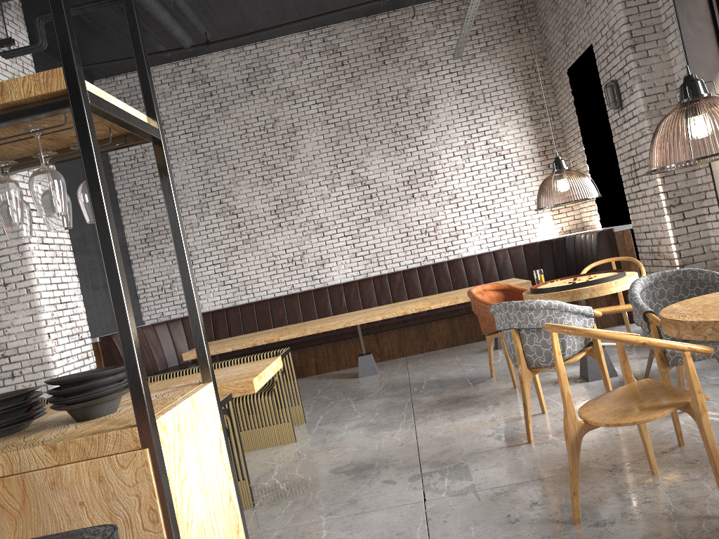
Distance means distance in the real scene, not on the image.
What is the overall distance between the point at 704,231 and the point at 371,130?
5.06m

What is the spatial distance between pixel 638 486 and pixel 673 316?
0.86m

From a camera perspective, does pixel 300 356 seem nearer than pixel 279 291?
Yes

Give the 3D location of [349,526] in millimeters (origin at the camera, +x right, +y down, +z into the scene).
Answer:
(-54, 1425, 3286)

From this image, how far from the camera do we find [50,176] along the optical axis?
1838mm

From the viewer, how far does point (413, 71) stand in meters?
9.38

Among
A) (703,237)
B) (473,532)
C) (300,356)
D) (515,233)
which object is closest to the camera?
(473,532)

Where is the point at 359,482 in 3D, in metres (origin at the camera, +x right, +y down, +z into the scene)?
(0.00, 1.42, 3.92)

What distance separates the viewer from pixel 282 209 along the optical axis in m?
9.49

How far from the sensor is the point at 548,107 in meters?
9.28

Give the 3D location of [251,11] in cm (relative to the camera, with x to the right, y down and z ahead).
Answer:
(-146, -331, 840)

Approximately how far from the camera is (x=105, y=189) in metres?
1.70

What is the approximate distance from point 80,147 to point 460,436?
347 cm

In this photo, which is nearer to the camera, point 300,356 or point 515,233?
point 300,356

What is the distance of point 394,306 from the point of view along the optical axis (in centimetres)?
762

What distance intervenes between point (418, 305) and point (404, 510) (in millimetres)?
3931

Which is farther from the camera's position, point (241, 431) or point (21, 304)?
point (21, 304)

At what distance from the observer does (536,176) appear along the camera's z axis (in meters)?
9.28

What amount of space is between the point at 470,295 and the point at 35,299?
416 centimetres

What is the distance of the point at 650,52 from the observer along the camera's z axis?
5682mm

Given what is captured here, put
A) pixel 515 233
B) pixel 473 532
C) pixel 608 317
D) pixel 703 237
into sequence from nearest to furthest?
pixel 473 532 < pixel 703 237 < pixel 608 317 < pixel 515 233

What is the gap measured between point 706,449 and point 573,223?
7008 millimetres

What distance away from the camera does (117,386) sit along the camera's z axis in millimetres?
1965
